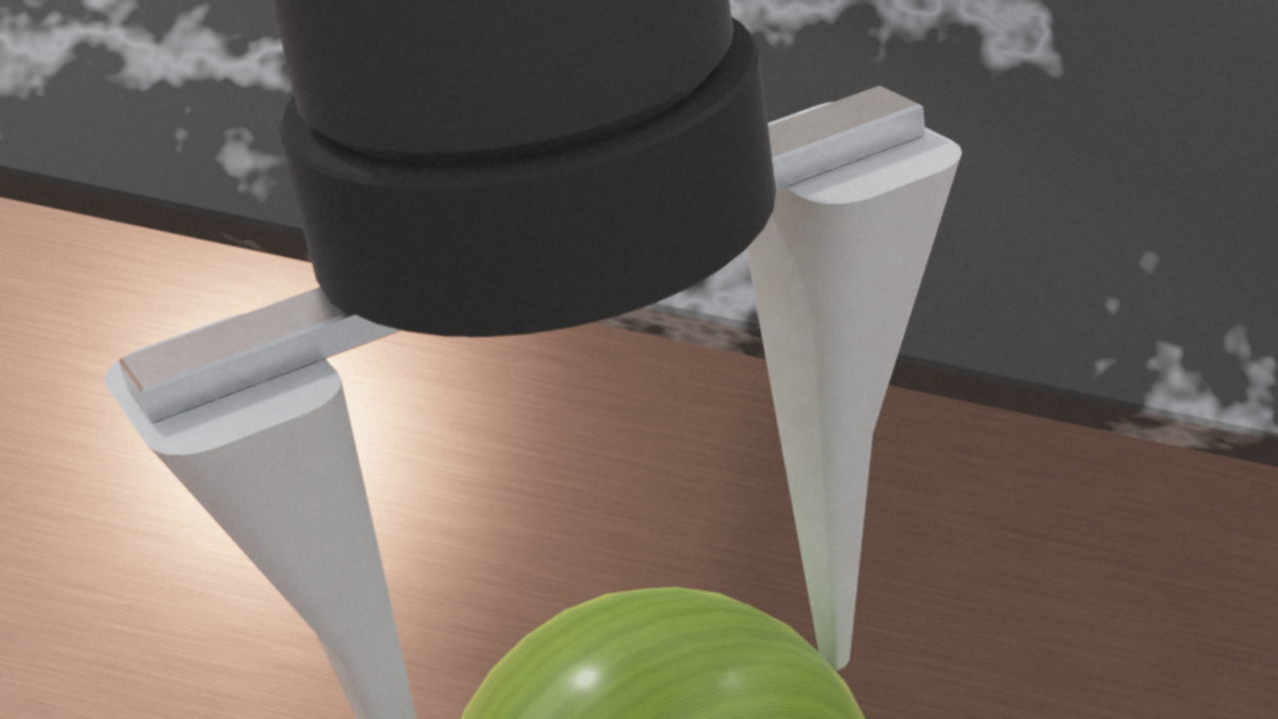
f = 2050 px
(1) is the point at <281, 15> closer than 10 centimetres to the camera
Solution: no
(2) I'm trying to tell which is farther from the camera, the point at <100, 641> or the point at <548, 171>. Reply in plain English.
Solution: Given the point at <100, 641> and the point at <548, 171>, the farther one from the lens is the point at <100, 641>.
(3) Between the point at <568, 450> and the point at <174, 471>, what's closest to the camera? Reply in plain English.
Solution: Of the point at <174, 471> and the point at <568, 450>, the one nearer the lens is the point at <174, 471>.
(4) Figure out whether the point at <271, 480> or the point at <820, 573> is nearer the camera. Reply in plain English.
Solution: Of the point at <820, 573> and the point at <271, 480>, the camera is closer to the point at <271, 480>.
